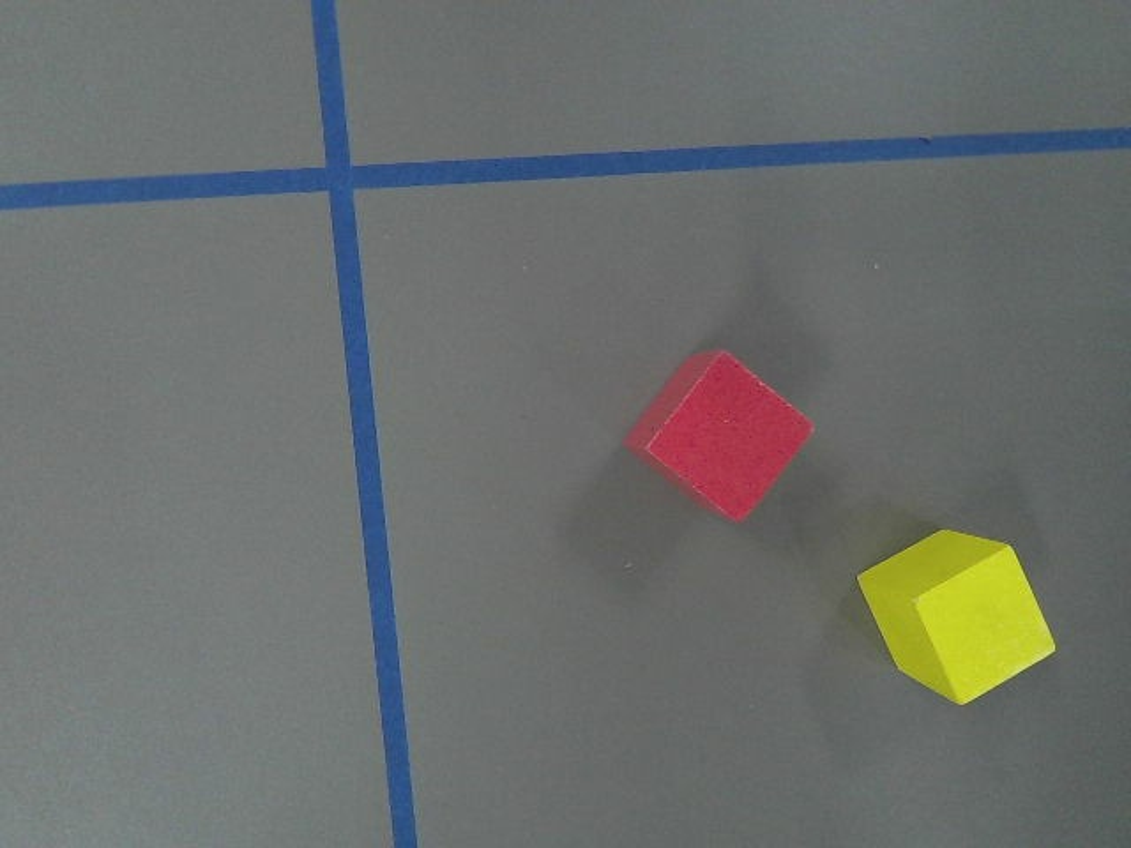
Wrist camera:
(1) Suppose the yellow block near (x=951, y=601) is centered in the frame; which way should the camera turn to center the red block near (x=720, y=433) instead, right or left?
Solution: left
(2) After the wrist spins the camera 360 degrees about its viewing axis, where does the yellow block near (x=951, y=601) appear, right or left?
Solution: right
